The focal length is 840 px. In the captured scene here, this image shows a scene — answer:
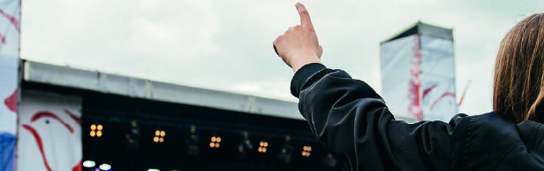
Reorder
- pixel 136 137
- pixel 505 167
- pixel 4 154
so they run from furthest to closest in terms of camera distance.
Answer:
pixel 136 137 → pixel 4 154 → pixel 505 167

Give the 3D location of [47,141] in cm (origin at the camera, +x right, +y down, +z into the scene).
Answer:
(-406, 101, 1512)

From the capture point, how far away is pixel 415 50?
64.1 feet

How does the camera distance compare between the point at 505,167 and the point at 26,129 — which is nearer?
the point at 505,167

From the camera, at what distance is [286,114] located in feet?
59.8

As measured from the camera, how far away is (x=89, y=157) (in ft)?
63.5

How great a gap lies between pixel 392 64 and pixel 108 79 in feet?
24.1

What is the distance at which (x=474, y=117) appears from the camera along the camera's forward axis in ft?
3.98

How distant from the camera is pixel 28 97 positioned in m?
15.0

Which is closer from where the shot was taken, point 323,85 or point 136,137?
point 323,85

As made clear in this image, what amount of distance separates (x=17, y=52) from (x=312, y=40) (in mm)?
13179

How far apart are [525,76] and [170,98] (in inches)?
601

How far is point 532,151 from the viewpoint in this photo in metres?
1.18

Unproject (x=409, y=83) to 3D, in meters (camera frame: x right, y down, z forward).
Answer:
(3.19, -0.04, 19.58)

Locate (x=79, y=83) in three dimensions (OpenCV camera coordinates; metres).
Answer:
(-3.51, -0.03, 15.26)

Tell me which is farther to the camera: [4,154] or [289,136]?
[289,136]

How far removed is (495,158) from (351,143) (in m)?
0.20

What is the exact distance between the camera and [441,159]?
118cm

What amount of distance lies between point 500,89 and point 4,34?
1334cm

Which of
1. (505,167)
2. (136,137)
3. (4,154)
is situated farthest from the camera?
(136,137)

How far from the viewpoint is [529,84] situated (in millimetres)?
1282

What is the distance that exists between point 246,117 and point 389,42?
413 centimetres

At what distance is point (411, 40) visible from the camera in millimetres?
19672
